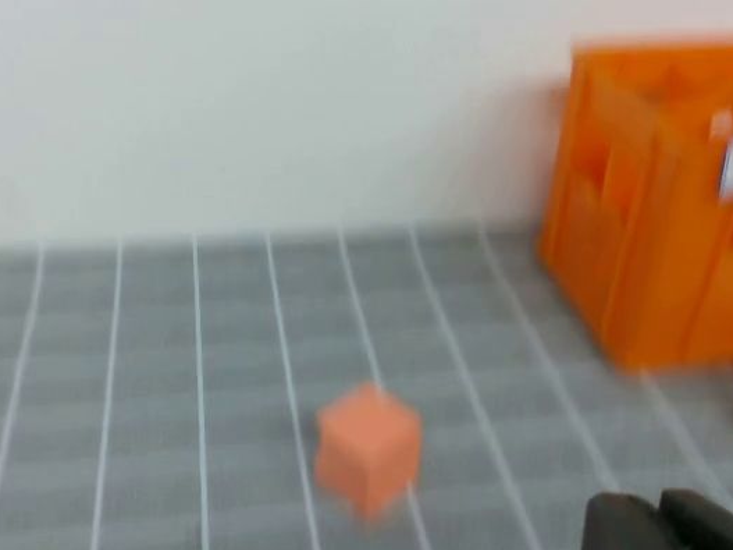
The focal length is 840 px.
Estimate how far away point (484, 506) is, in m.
0.401
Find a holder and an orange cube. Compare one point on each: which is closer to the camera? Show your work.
Holder: pixel (661, 205), depth ≈ 42.2 cm
Orange cube: pixel (367, 446), depth ≈ 37.9 cm
Comparison: 37.9 < 42.2
Answer: orange cube
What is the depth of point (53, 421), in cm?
44.7
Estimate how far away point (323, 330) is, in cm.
50.8
